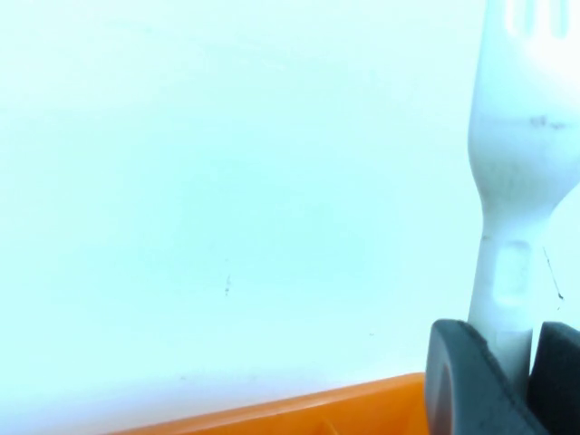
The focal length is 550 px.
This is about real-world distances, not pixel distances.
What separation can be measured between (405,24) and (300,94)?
82 mm

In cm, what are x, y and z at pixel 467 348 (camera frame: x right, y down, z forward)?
(3.2, 2.2, 9.7)

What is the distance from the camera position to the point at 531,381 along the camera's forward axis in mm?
111

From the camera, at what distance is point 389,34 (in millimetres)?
314

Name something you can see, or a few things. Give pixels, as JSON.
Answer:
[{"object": "fork", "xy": [520, 164]}]

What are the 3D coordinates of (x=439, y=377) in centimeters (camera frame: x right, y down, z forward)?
(2.8, 2.8, 10.2)

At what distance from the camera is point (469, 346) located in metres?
0.097

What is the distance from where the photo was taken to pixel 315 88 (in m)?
0.294

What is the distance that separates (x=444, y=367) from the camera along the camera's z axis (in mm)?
96

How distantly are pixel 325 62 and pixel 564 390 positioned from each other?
235 millimetres

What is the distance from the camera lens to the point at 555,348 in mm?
101

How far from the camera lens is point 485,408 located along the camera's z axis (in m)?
0.079

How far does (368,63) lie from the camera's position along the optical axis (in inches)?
12.20
